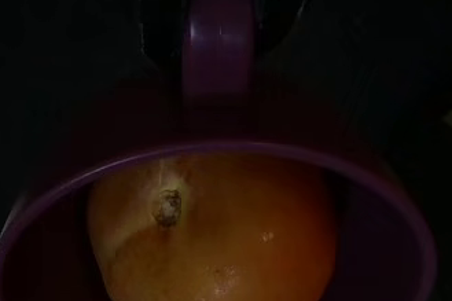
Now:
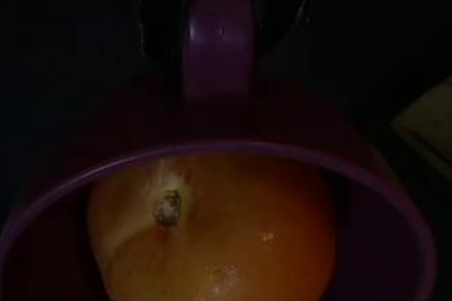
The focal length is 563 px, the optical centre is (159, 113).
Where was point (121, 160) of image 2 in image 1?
on the gripper
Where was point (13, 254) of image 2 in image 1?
on the gripper
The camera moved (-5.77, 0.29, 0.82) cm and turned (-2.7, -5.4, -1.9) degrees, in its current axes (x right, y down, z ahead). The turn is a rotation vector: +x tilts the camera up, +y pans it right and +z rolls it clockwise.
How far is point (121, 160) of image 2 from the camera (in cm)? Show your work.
Match in image 1: it moves with the camera, so can't triangulate
Depth ~ 8.0 cm
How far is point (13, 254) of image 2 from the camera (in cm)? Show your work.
Match in image 1: it moves with the camera, so can't triangulate
Depth ~ 11.8 cm
